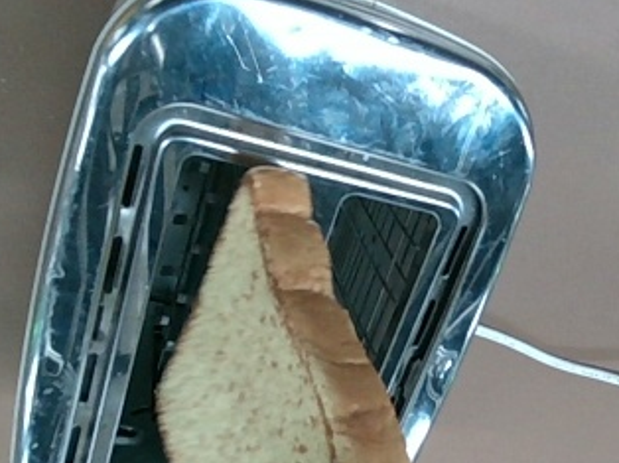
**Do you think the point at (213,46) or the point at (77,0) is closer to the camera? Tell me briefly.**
Going with the point at (213,46).

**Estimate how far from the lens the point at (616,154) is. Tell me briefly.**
463 mm or so.

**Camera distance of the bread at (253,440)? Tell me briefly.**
196 mm.

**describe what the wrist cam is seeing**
A shiny metal toaster is seen from above on a plain brownish surface. A slice of pale bread with a brown crust is at its left slot, and the right slot looks empty. A white cord runs off to the right.

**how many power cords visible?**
one

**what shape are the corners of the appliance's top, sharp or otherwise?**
rounded

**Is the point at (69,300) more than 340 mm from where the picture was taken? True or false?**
false

